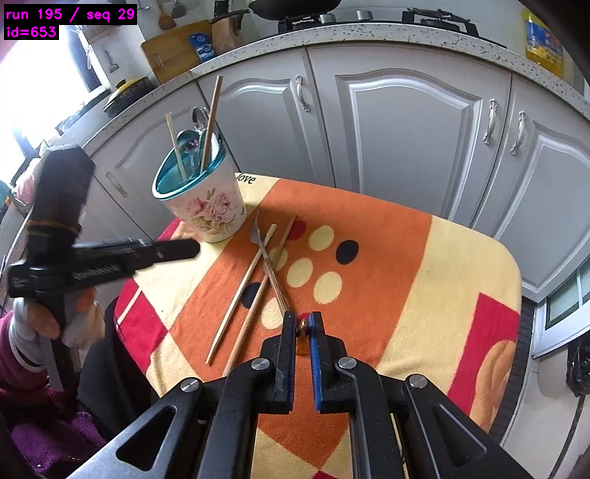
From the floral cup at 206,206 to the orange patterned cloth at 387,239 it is 23.6 cm.
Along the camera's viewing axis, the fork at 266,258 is 29.5 cm out.
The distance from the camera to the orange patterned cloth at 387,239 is 27.0 cm.
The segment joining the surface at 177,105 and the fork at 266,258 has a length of 68.4 cm.
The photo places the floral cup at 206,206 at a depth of 27.4 cm.
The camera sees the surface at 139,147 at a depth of 51.8 cm.
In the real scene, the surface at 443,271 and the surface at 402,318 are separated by 8.0 cm, point to point.
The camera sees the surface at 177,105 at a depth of 55.1 cm.
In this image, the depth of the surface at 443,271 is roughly 22.8 cm.
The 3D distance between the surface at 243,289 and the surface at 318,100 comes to 49.6 cm.
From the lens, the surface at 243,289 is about 27.8 cm away.
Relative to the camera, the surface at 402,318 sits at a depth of 21.4 cm.
